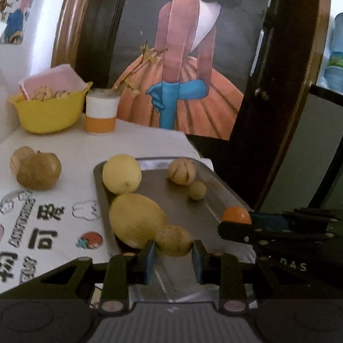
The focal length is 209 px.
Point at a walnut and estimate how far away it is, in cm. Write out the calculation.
Pixel: (182, 170)
Edges: (168, 170), (196, 173)
Size in the image = sqrt((196 - 168)^2 + (173 - 170)^2) = 28 px
Physical size ≈ 4.6 cm
Depth = focal length * physical size / size in the image = 209 * 4.6 / 28 = 34.3 cm
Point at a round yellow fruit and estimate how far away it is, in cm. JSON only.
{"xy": [121, 174], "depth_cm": 26.8}
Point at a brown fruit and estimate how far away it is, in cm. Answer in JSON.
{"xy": [38, 171], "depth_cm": 23.4}
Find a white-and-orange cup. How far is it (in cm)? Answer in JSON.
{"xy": [101, 113], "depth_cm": 43.6}
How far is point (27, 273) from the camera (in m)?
0.153
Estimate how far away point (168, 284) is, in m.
0.190
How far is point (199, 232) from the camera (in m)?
0.260
